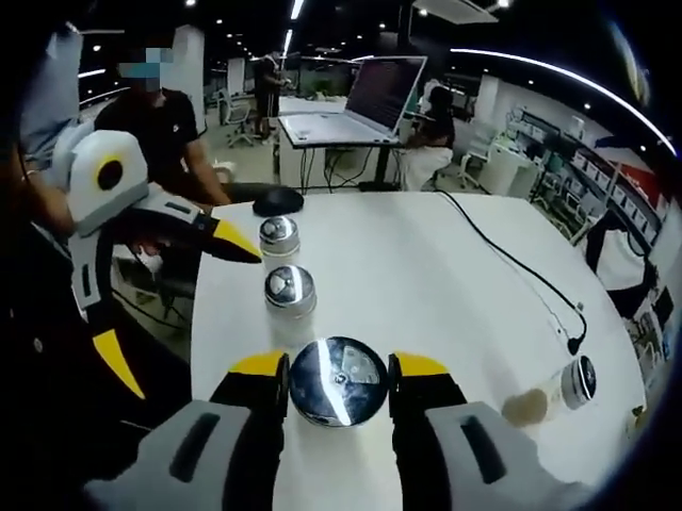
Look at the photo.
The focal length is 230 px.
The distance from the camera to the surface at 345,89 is 3.422 meters.
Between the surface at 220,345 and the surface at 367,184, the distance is 1.974 meters.
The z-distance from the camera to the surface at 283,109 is 1.620 meters.
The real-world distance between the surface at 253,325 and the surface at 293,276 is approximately 0.105 meters.
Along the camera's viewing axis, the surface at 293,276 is 0.196 meters out.
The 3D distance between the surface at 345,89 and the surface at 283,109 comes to 2.668 meters.
